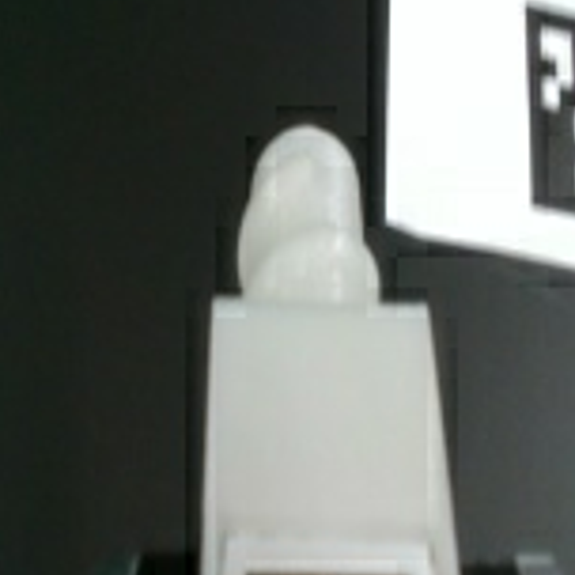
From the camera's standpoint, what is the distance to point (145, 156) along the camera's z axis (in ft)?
0.650

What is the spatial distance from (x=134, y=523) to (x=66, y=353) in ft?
0.121

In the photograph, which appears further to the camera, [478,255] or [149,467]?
[478,255]

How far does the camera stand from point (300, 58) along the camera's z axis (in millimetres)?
211

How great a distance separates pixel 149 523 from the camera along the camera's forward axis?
181mm

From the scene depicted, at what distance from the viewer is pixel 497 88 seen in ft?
0.716

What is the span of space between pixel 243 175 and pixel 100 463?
0.069 m

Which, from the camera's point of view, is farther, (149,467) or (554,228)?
(554,228)

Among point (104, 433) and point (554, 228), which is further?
point (554, 228)

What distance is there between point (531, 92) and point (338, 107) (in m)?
0.072

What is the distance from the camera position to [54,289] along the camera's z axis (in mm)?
188

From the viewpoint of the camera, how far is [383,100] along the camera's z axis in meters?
0.213

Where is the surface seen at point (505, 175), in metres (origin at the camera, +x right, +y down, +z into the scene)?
(0.077, -0.022, 0.213)

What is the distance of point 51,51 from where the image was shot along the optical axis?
20.0 cm

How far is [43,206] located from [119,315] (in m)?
0.032

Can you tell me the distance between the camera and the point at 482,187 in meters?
0.211

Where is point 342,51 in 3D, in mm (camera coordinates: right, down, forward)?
(20, -48, 214)

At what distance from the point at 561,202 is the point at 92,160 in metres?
0.162

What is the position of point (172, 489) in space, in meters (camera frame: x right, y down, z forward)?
(-0.035, 0.035, 0.183)

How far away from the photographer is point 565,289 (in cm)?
20.9

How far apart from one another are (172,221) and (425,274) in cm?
8.6
